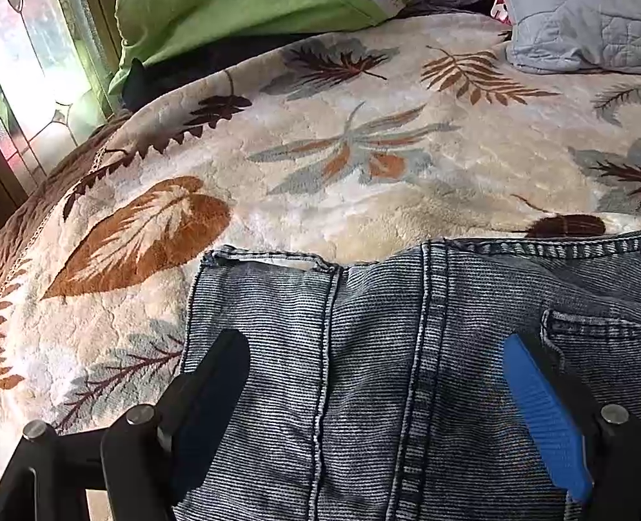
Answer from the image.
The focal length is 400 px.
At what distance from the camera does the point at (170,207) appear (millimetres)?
The point at (170,207) sits about 290 mm away.
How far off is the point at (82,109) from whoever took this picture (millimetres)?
Looks like 766 mm.
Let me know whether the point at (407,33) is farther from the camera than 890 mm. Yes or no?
No.
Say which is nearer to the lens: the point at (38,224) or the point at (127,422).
The point at (127,422), it seems.
